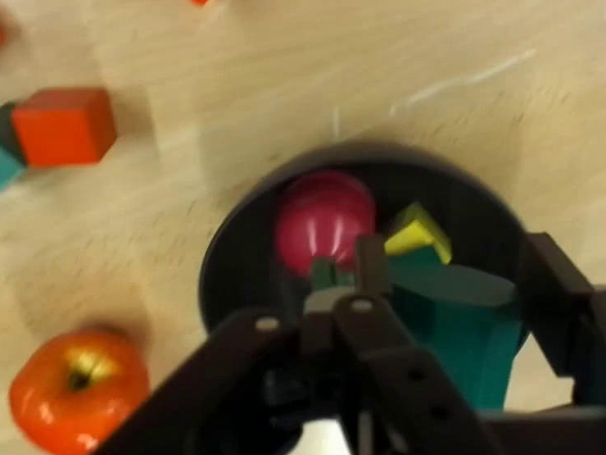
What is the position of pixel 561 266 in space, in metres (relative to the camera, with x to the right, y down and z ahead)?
(0.063, 0.010, 0.141)

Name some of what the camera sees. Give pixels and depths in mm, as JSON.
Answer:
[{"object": "green block", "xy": [463, 338], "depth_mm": 153}]

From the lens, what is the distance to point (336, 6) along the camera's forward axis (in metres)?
0.293

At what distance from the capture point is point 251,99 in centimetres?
31.8

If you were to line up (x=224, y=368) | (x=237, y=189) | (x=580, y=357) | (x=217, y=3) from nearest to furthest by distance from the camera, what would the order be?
(x=224, y=368)
(x=580, y=357)
(x=217, y=3)
(x=237, y=189)

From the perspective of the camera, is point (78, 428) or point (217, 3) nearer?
point (217, 3)

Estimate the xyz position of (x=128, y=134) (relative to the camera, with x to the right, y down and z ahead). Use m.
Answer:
(-0.092, -0.049, 0.333)

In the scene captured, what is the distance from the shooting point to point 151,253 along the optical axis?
14.51 inches

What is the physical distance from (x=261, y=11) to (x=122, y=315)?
20.9cm

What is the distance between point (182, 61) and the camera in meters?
0.311

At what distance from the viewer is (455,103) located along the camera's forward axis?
0.314 metres

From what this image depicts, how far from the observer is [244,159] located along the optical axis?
33.5 cm

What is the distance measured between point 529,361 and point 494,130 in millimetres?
171

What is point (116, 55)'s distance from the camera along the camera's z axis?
31.2cm

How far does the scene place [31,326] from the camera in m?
0.402

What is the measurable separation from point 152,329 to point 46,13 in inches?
7.59

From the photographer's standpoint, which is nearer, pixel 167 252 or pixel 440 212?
pixel 440 212

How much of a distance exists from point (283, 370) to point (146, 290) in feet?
0.935
